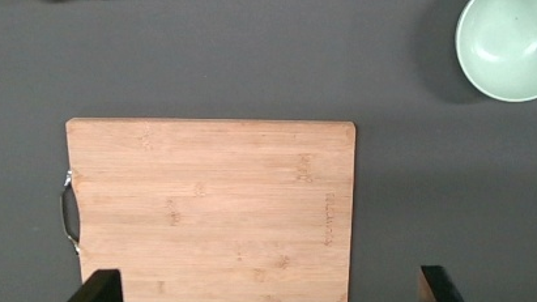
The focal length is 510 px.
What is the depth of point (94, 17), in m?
0.560
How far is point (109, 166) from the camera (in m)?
0.589
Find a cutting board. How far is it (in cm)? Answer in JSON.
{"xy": [212, 213], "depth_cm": 60.5}
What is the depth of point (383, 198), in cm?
61.6
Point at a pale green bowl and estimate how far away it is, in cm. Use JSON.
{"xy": [519, 38], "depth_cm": 56.2}
